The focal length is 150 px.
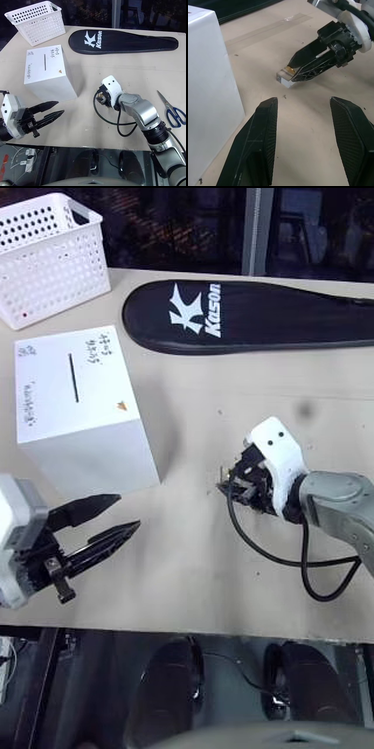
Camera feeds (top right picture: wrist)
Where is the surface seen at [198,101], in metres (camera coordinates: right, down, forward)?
(-0.069, 0.007, 0.131)

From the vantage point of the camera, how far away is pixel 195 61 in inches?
4.65

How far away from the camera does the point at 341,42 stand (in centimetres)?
18.4

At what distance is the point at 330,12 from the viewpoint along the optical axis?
0.201m

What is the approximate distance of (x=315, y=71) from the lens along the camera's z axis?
0.703 feet

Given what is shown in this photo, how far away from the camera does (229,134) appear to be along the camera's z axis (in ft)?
0.643

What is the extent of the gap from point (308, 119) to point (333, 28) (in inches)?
4.88

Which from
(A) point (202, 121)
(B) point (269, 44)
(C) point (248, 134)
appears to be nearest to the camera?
(C) point (248, 134)

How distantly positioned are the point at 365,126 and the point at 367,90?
0.220 metres

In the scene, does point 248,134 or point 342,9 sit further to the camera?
point 342,9

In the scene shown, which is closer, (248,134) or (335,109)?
(248,134)

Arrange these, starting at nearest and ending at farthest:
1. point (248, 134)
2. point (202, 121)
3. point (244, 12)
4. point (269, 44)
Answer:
point (248, 134) < point (202, 121) < point (269, 44) < point (244, 12)

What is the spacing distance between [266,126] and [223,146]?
0.148m

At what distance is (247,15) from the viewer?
46.0 centimetres

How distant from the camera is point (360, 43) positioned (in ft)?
0.599

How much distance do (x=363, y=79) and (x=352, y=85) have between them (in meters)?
0.030

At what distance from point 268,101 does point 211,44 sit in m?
0.071

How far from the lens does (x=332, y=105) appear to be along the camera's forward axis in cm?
9.9

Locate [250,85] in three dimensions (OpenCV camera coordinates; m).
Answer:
(-0.051, -0.013, 0.260)

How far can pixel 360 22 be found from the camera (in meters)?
0.175

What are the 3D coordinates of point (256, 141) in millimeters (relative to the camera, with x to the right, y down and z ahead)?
(-10, 19, 62)

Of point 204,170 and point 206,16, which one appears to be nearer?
point 206,16
